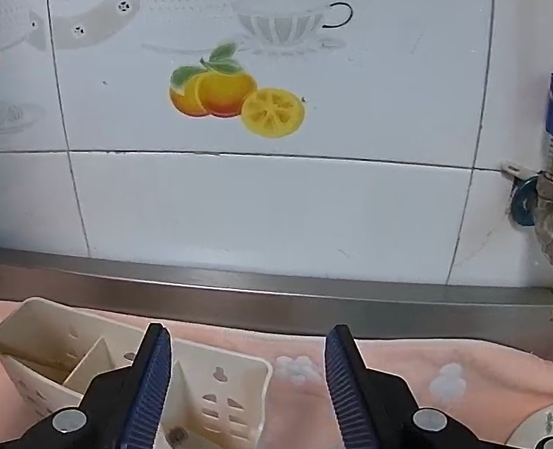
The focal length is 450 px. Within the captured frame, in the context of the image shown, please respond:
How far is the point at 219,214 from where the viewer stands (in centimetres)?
36.8

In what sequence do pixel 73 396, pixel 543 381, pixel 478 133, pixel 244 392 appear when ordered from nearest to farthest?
pixel 73 396 < pixel 244 392 < pixel 478 133 < pixel 543 381

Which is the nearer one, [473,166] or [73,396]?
[73,396]

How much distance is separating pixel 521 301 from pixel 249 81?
294mm

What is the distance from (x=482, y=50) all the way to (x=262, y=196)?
20.2 cm

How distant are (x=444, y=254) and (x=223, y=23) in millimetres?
252

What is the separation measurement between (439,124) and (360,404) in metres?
0.27

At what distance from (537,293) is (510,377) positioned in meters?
0.08

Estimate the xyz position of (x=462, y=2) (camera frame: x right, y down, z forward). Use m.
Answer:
(0.129, -0.149, 0.262)

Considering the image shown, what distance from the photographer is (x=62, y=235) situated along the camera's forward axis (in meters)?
0.40

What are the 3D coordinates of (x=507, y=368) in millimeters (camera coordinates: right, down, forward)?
(213, 130, 359)

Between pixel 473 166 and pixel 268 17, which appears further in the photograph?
pixel 473 166

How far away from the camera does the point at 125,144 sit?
1.133ft

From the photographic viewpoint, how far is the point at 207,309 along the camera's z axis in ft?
1.26

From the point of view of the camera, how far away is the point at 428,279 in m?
0.38

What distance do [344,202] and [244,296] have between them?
4.52 inches

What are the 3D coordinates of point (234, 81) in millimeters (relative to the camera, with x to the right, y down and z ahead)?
(-29, -102, 312)

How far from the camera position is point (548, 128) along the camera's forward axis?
0.888ft

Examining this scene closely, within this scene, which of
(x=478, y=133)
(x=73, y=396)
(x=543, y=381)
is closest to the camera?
(x=73, y=396)

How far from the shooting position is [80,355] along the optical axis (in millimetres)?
318

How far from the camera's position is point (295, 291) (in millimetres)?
374

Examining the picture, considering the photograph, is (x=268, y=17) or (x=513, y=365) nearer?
(x=268, y=17)

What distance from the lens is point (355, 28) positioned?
0.28 metres
